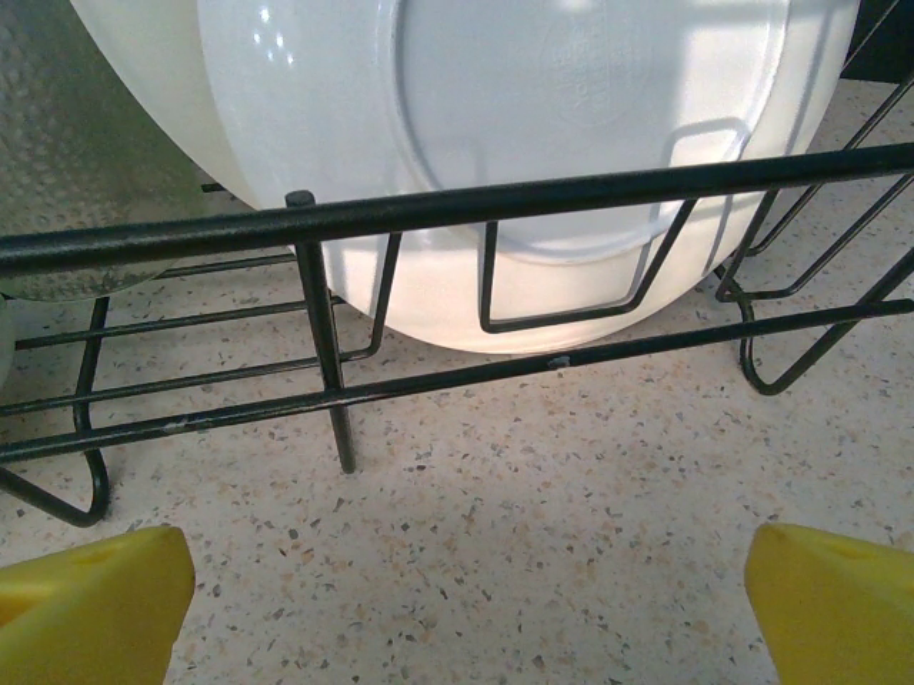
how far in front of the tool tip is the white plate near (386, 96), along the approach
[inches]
~3 inches
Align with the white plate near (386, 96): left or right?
left
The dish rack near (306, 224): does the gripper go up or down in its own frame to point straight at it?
up
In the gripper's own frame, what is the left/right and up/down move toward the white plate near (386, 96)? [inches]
1 inch left, then 3 inches up
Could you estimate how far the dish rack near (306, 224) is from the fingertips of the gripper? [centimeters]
~6 centimeters
